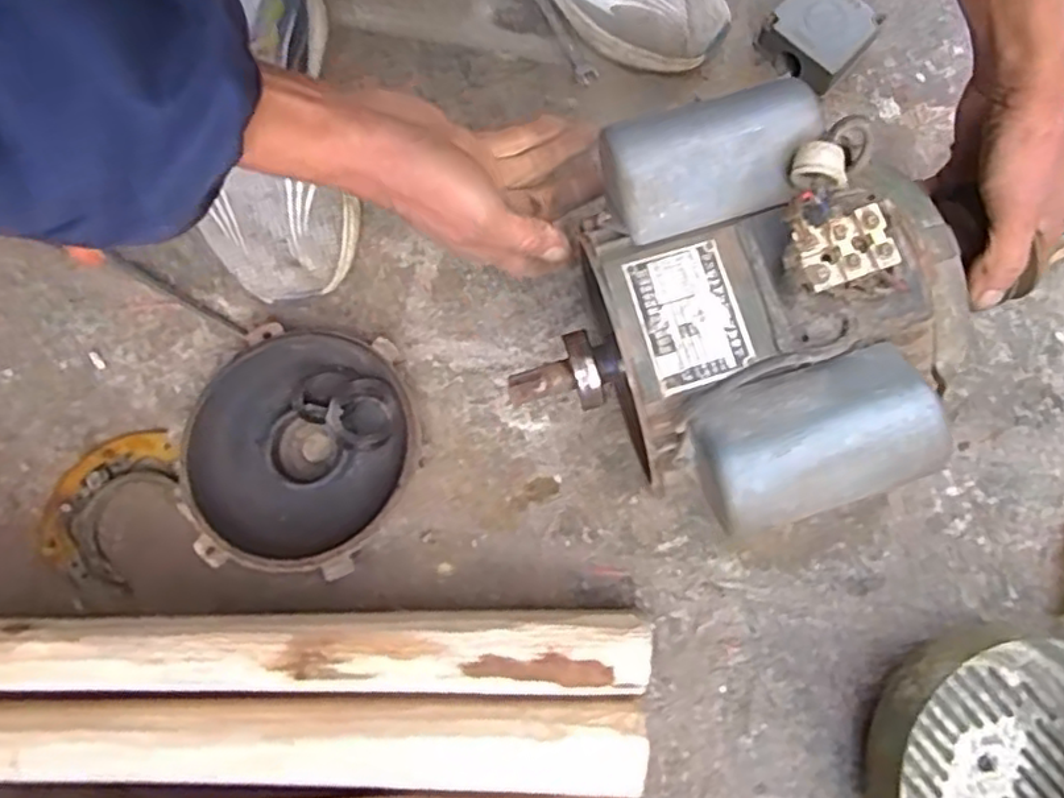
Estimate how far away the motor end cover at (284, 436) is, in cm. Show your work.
Edges: (299, 327), (299, 573)
Physical span ≈ 16.4 cm
Span in the image = 573 - 327 = 246 px
Focal length ≈ 730 px
Distance from the camera = focal length × physical span / span in the image = 730 × 16.4 / 246 = 48.7 cm
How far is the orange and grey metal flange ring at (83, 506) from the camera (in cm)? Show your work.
Edges: (156, 429), (80, 593)
Physical span ≈ 12.1 cm
Span in the image = √((156 - 80)² + (593 - 429)²) = 181 px
Distance from the camera = focal length × physical span / span in the image = 730 × 12.1 / 181 = 48.8 cm
